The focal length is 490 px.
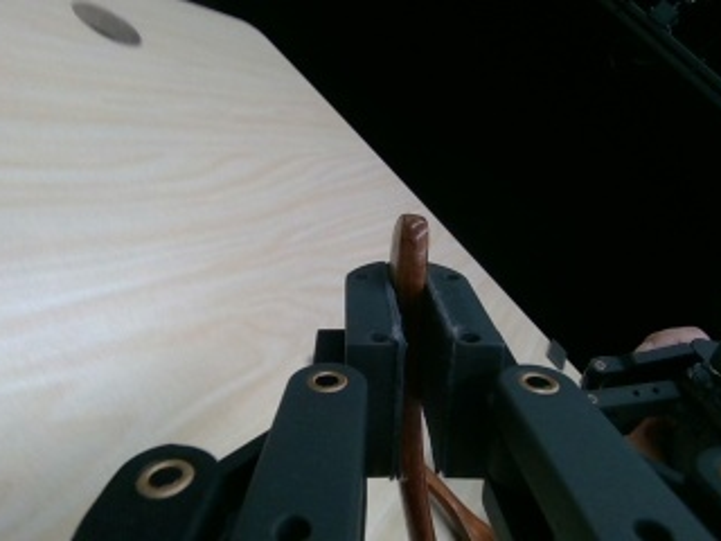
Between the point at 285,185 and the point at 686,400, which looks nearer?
the point at 686,400

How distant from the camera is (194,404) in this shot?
20.0cm

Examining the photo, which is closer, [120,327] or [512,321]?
[120,327]

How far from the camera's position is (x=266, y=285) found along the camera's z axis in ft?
0.921

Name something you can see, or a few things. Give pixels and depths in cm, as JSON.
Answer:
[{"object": "handle", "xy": [411, 240], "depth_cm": 9.6}]

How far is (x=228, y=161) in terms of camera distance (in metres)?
0.348

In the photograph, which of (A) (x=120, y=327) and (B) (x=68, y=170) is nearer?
(A) (x=120, y=327)

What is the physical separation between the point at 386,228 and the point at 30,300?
300 millimetres

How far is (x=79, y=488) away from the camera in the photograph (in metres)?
0.154

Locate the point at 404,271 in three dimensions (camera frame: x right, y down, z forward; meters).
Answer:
(0.009, 0.000, 0.097)

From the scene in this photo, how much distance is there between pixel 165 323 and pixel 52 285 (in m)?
0.047

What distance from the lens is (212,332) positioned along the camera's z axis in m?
0.233

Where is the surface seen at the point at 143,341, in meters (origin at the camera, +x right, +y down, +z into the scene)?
(-0.091, 0.030, 0.204)

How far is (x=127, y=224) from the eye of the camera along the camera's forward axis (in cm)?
24.4

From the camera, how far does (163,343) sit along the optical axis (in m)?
0.210

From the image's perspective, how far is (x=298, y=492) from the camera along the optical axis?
50 mm

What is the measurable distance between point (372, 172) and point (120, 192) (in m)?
0.302

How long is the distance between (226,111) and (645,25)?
99.8 centimetres
